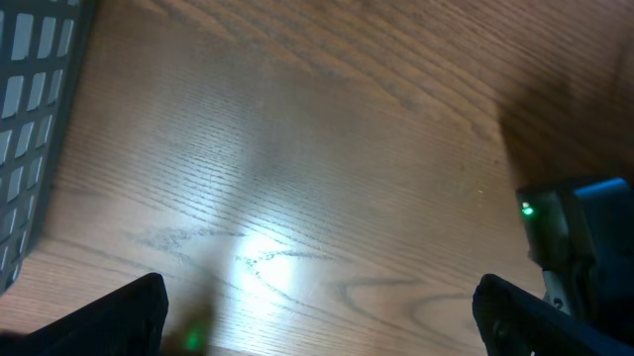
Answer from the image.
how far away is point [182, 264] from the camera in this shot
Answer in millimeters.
351 mm
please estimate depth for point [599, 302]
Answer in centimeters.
20.6 cm
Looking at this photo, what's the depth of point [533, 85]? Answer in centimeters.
32.2 cm
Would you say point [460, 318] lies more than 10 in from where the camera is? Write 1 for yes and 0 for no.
1
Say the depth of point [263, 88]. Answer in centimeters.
29.7 cm
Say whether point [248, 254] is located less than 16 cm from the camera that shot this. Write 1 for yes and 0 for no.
0
